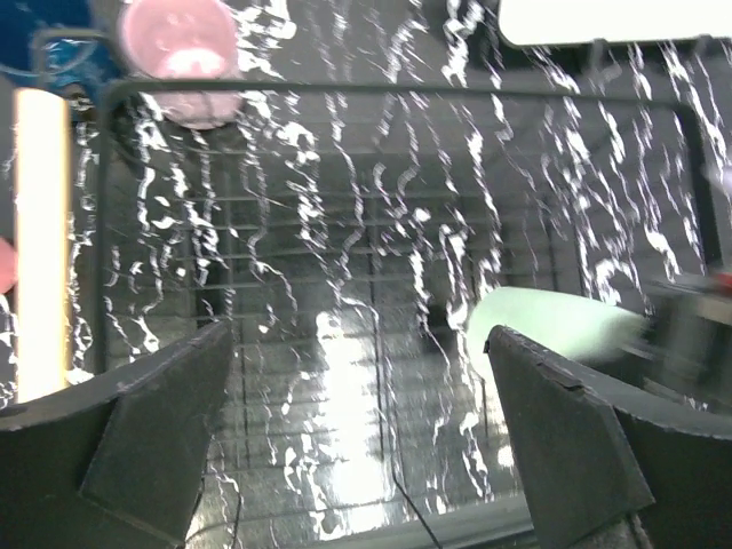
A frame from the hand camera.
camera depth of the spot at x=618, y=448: 0.076m
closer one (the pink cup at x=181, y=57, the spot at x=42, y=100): The spot at x=42, y=100
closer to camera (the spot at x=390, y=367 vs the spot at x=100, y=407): The spot at x=100, y=407
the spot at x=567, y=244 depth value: 0.483m
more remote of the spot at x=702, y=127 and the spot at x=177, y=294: The spot at x=702, y=127
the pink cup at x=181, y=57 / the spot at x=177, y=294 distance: 0.221m
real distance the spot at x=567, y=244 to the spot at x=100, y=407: 0.488m
